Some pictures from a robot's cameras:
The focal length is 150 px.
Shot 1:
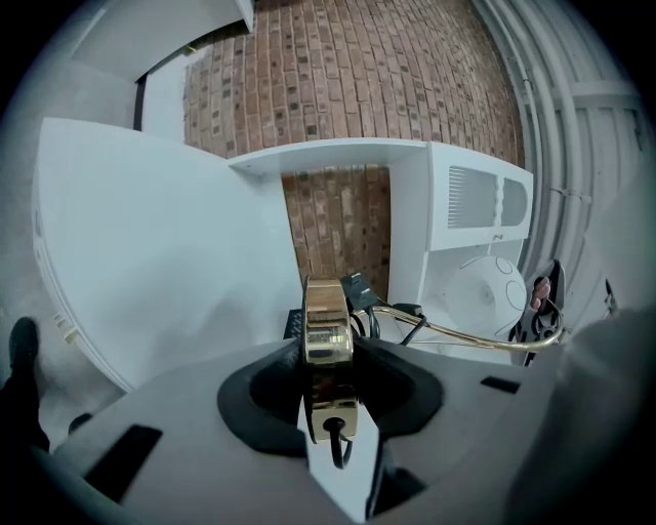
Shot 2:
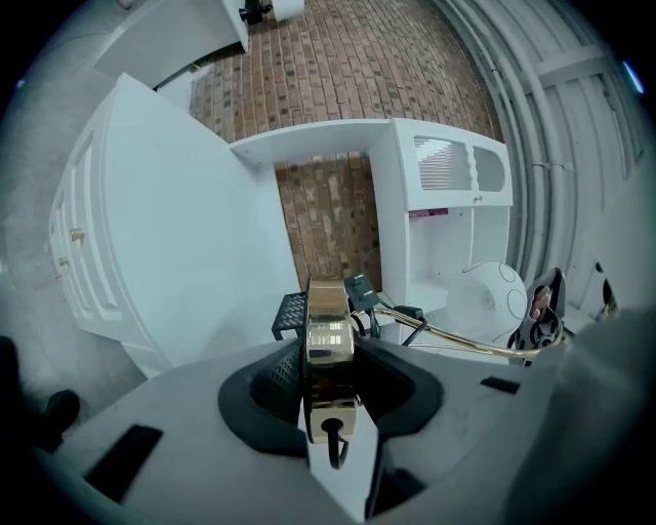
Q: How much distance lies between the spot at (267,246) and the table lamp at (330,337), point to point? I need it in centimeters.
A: 62.8
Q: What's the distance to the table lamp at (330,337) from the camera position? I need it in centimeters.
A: 9.3
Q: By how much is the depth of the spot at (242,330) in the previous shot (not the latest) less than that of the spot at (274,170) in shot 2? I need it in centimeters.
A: 26.1
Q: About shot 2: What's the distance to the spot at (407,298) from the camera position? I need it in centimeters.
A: 55.7
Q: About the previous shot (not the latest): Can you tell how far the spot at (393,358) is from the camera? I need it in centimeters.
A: 7.3
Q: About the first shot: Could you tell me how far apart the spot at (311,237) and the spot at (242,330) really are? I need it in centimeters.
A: 49.1
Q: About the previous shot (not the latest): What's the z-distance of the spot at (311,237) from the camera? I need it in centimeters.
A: 71.2
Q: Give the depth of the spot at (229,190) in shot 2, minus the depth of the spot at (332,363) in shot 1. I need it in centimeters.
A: 29.3
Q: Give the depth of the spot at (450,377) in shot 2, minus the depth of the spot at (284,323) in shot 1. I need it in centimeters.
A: -59.9
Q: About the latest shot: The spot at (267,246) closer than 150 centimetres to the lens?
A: Yes
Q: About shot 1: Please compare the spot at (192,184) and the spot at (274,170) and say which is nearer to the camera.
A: spot at (192,184)
